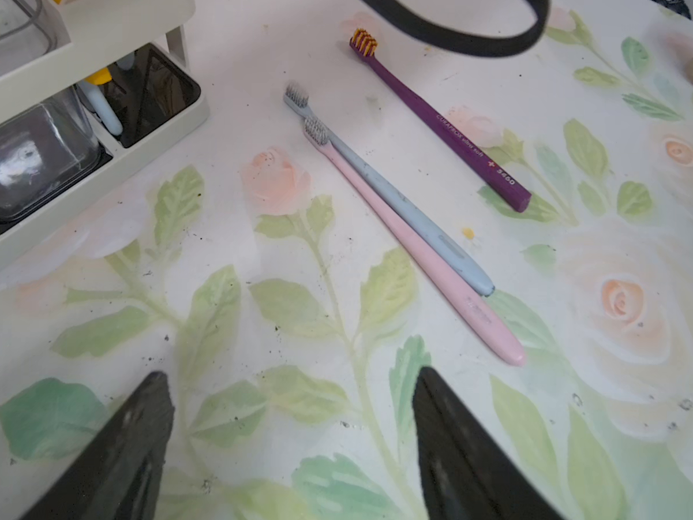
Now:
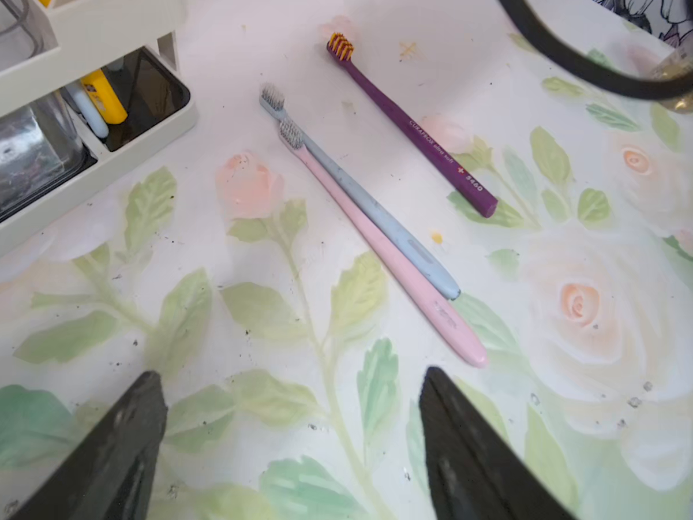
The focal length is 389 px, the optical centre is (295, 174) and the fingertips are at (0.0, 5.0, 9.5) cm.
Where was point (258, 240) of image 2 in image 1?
[285, 236]
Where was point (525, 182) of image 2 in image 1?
[559, 175]
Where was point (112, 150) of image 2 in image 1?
[126, 147]
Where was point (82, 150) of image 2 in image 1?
[97, 148]
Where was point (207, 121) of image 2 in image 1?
[224, 118]
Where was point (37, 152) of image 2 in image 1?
[54, 151]
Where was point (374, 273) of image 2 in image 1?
[403, 269]
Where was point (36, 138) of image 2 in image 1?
[53, 137]
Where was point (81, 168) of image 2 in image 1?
[97, 166]
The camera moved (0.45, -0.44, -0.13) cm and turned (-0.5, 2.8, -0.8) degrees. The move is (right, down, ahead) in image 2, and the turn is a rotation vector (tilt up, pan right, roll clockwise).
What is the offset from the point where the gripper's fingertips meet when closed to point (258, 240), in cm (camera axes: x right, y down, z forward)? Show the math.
Same point in image 1: (285, 236)
Lens distortion: small
Corrected for the turn = (285, 236) rotated by (0.5, -2.8, 0.8) degrees = (265, 232)
Parallax in y = 232 - 240 = -8 px, too small to triangulate
Estimated depth: about 24.0 cm
Right of the camera: about -2.3 cm
Down from the camera: about 3.8 cm
From the fingertips = (right, down, depth) - fingertips = (-2.3, 3.8, 24.0) - (0.0, 5.0, 9.5) = (-2.3, -1.2, 14.5) cm
If I closed now, would that point be between the fingertips? no
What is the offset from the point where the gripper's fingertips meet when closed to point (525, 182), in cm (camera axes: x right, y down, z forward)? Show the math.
Same point in image 1: (559, 175)
Lens distortion: small
Corrected for the turn = (559, 175) rotated by (0.5, -2.8, 0.8) degrees = (532, 175)
Parallax in x = 532 - 525 = 7 px, too small to triangulate
Estimated depth: about 29.5 cm
Right of the camera = (x - centre x) * depth / focal length = (525 - 295) * 29.5 / 389 = 17.4 cm
Down from the camera = (y - centre y) * depth / focal length = (182 - 174) * 29.5 / 389 = 0.6 cm
From the fingertips = (right, down, depth) - fingertips = (17.4, 0.6, 29.5) - (0.0, 5.0, 9.5) = (17.4, -4.4, 20.0) cm
If I closed now, would that point be between the fingertips? no
